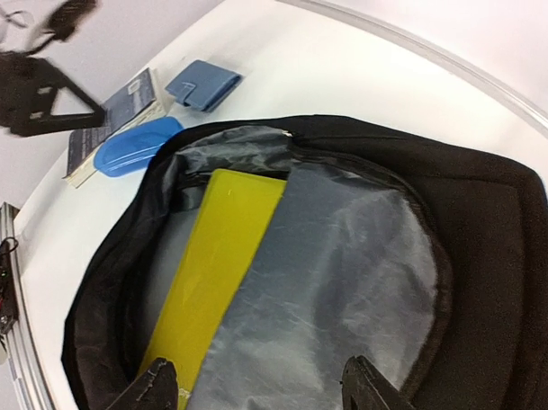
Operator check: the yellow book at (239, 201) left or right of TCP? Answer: Left.
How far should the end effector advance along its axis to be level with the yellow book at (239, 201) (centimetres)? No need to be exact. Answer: 20 centimetres.
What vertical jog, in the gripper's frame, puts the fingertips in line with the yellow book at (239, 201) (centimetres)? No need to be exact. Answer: Down 3 centimetres.
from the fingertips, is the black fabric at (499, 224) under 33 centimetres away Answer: Yes.
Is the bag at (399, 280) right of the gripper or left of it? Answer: Right.
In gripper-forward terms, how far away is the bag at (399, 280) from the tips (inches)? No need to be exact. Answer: 3 inches.
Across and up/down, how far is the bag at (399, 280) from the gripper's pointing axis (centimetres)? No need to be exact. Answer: Right 9 centimetres, then down 3 centimetres.
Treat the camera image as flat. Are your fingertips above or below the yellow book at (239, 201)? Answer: Below.
